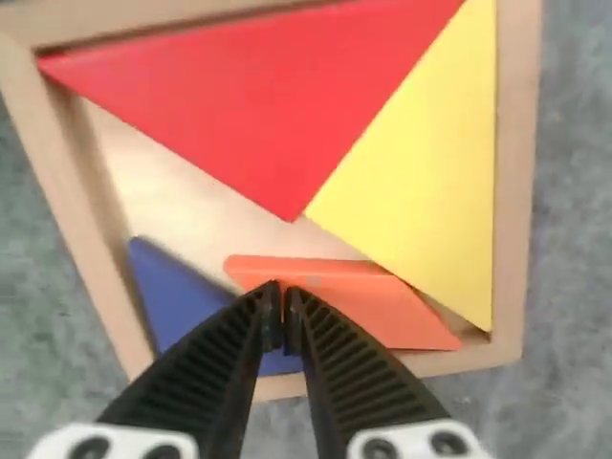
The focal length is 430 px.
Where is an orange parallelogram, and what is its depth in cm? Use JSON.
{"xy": [372, 297], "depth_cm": 12.8}
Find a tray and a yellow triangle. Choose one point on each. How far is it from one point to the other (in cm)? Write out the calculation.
Tray: pixel (516, 143), depth ~ 10.8 cm
Yellow triangle: pixel (421, 192), depth ~ 11.3 cm
Offset across the image ~ 2.5 cm
Depth offset = 11.3 - 10.8 = 0.5 cm
Distance = sqrt(offset across the image**2 + depth offset**2) = sqrt(2.5**2 + 0.5**2) = 2.5 cm
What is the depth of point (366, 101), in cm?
10.3
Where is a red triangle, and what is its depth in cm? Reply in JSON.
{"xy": [258, 106], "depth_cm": 10.3}
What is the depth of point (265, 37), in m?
0.098
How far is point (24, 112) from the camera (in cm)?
10.4
